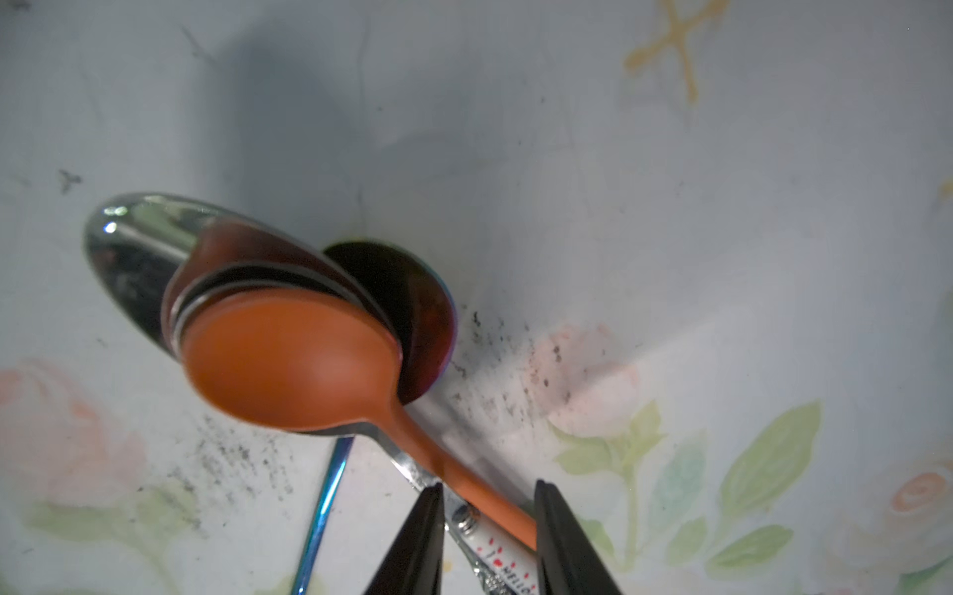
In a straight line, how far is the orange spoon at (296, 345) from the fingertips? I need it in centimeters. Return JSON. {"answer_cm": 6.3}
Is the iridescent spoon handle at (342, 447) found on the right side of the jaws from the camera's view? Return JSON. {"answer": false}
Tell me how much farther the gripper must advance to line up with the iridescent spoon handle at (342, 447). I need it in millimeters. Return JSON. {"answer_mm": 14}
